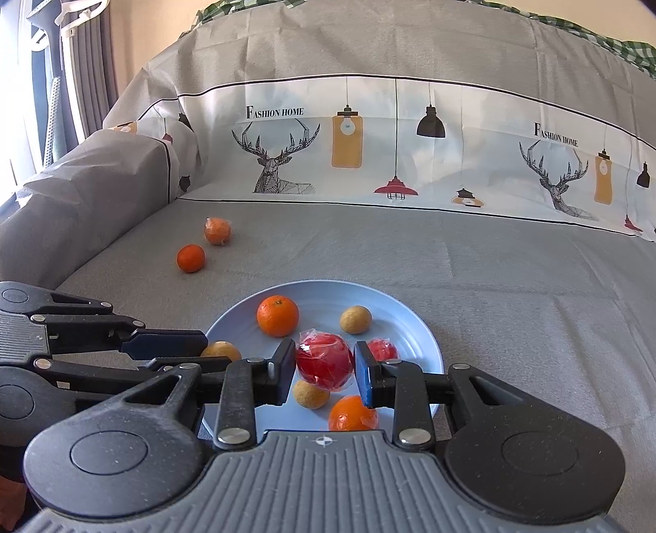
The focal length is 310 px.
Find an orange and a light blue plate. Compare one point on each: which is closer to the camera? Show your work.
Orange: at (276, 315), depth ≈ 27.1 cm
Light blue plate: at (322, 300), depth ≈ 30.9 cm
Depths: 27.1 < 30.9
Closer to the camera: orange
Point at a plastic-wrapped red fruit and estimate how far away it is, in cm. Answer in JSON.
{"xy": [381, 347], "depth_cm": 23.6}
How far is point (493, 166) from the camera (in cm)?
53.2
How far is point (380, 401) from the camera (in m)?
0.10
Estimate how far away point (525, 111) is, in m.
0.47
